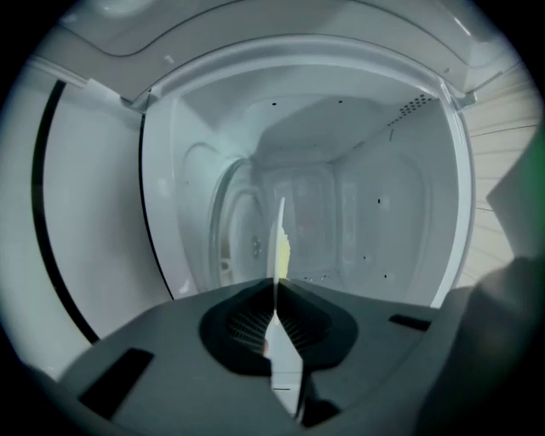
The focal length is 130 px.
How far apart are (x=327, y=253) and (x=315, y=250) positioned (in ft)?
0.11

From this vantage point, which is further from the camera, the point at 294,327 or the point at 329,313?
the point at 294,327

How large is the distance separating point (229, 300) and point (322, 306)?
0.06 meters

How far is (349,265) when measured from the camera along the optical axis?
0.25 meters

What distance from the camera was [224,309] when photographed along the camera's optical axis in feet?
0.20

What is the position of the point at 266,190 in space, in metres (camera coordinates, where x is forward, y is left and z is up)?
(0.268, 0.014, 0.055)

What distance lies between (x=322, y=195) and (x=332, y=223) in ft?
0.24

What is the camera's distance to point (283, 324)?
9.3 cm

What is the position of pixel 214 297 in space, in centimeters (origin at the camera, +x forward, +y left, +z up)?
(7.1, 3.9, -5.3)

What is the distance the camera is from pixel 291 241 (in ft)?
0.98

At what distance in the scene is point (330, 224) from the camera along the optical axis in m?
0.28

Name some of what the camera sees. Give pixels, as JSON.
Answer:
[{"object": "plate", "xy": [280, 226]}, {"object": "yellow food", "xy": [283, 251]}]

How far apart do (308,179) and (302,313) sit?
0.24 meters

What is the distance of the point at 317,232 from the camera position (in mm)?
291

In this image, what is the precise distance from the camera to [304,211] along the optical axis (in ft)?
0.92

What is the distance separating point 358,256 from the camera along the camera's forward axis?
0.22m
